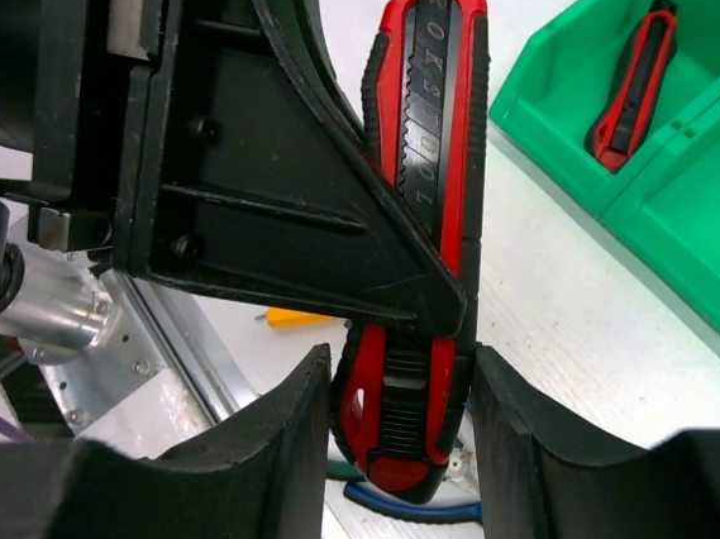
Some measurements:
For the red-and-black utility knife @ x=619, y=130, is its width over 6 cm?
No.

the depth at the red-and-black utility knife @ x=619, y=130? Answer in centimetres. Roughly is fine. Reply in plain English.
Seen from the camera, the red-and-black utility knife @ x=619, y=130 lies at a depth of 36 cm.

